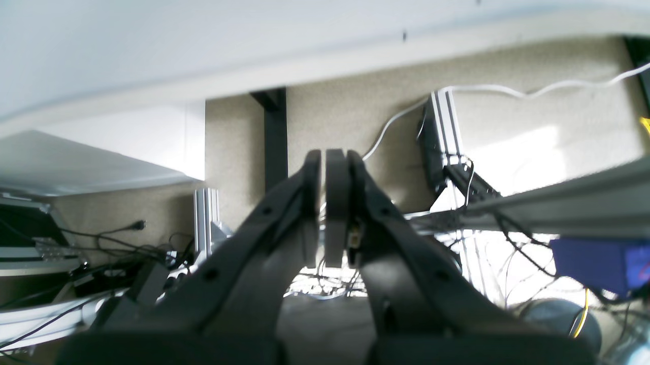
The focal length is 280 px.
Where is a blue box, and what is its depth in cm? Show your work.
Pixel: (599, 264)
Edges: (598, 288), (600, 239)
Apparent size = sqrt((600 - 598)**2 + (288 - 239)**2) = 49 px
Physical size ~ 4.4 cm
Depth = focal length * physical size / apparent size = 280 * 4.4 / 49 = 25.1 cm
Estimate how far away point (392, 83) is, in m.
0.923
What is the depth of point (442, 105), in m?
0.817
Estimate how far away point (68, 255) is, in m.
0.991
